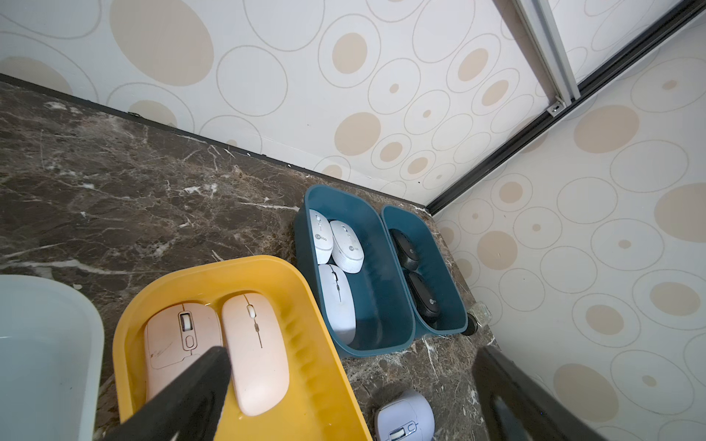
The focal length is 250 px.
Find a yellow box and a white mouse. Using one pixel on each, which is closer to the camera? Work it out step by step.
Yellow box: at (317, 412), depth ≈ 27.1 cm
White mouse: at (346, 253), depth ≈ 40.3 cm
Depths: 27.1 < 40.3
Answer: yellow box
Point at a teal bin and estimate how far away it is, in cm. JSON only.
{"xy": [452, 322], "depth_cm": 46.6}
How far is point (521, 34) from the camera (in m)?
0.450
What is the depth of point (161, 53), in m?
0.320
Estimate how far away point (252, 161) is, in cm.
43.0
